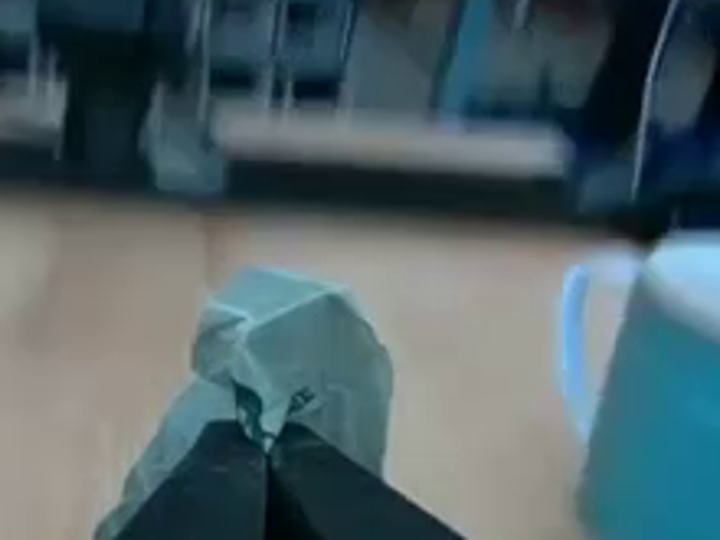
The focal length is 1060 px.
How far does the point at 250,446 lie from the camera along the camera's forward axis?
0.098 m

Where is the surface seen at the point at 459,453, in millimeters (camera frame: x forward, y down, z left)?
(506, 85, -43)

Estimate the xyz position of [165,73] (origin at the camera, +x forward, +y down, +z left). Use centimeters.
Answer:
(64.8, -12.2, 12.2)

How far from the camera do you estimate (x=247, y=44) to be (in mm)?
2320

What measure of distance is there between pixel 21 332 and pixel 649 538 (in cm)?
30.1

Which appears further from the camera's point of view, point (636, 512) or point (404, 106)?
point (404, 106)

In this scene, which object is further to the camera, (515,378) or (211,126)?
(211,126)

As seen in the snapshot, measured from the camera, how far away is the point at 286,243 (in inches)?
26.13

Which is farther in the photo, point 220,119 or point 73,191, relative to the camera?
point 220,119

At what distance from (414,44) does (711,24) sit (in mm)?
1073

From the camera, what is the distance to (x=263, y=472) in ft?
0.299

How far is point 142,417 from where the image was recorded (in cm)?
47.6

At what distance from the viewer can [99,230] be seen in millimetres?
627

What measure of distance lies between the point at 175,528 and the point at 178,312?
0.495 metres

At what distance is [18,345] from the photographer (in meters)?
0.503

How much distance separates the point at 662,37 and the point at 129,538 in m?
2.745

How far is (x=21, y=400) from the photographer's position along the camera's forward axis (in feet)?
1.523

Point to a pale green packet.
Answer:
[296,364]
